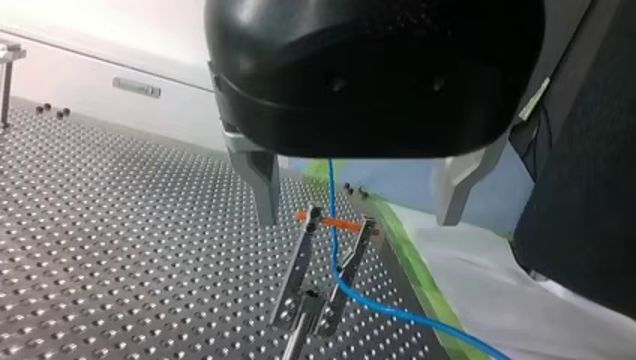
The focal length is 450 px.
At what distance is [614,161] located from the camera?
74.8 cm

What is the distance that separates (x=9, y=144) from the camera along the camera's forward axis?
0.565 meters

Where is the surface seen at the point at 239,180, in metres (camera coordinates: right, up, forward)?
(-0.131, 0.021, 0.712)

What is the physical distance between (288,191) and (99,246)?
0.355 m

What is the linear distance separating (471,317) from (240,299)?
0.279m

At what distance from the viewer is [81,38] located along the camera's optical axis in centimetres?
118.1

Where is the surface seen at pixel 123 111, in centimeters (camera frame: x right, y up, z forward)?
(-53.5, 22.1, 122.9)

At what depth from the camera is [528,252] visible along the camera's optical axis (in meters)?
0.853

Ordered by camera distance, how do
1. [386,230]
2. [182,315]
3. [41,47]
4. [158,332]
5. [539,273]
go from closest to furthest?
1. [158,332]
2. [182,315]
3. [386,230]
4. [539,273]
5. [41,47]

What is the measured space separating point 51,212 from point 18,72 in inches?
37.44

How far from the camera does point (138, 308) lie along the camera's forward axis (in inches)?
14.11

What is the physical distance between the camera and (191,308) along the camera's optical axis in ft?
1.238

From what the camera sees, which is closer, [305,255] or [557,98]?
[305,255]

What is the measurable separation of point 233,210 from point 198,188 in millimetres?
72

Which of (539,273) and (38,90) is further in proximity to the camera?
(38,90)

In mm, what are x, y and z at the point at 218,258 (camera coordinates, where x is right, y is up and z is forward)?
(-107, -66, 465)

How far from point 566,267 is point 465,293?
11.95 inches

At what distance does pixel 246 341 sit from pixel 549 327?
42.4cm

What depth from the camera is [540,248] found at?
32.85 inches

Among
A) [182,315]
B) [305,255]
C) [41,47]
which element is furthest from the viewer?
[41,47]

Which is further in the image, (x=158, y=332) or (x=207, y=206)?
(x=207, y=206)

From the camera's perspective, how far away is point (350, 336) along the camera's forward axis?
1.351 feet

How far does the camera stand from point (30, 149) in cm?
57.2
